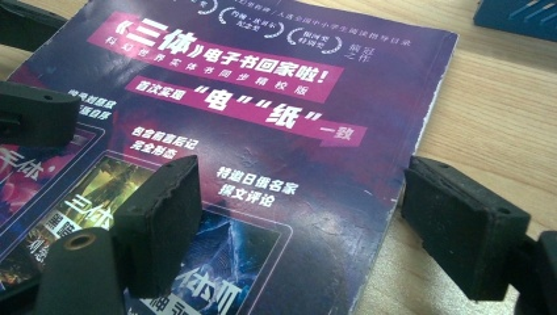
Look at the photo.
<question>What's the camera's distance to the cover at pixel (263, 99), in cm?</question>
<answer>Roughly 13.1 centimeters.</answer>
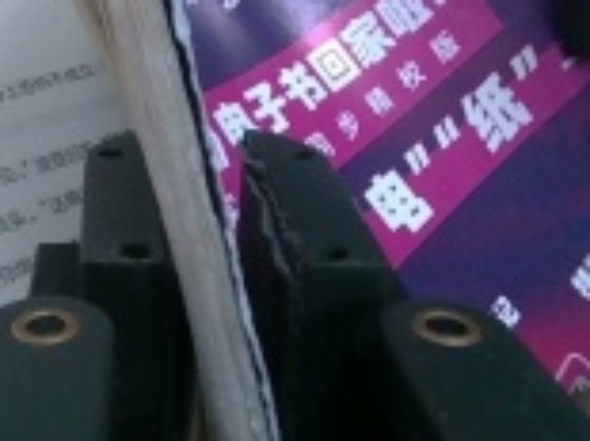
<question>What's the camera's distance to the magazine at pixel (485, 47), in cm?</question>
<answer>Roughly 16.4 centimeters.</answer>
